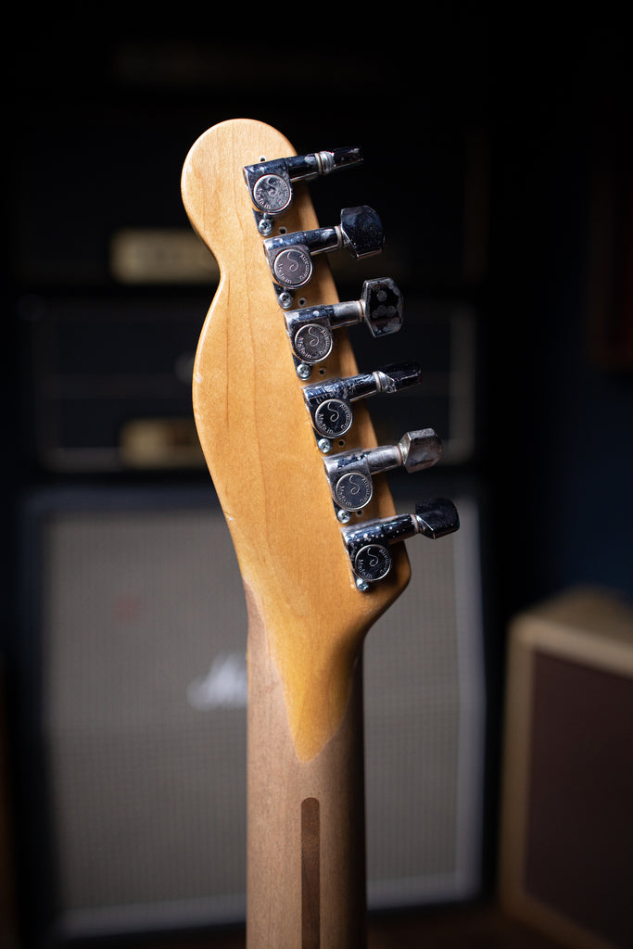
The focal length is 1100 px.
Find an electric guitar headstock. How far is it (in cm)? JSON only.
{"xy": [301, 413], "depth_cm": 37.0}
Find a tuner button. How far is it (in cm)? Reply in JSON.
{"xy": [382, 307], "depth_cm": 35.3}
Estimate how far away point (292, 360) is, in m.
0.365
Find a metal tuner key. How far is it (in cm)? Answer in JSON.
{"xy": [394, 531], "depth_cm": 37.5}
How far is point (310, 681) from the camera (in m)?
0.391
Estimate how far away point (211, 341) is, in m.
0.360
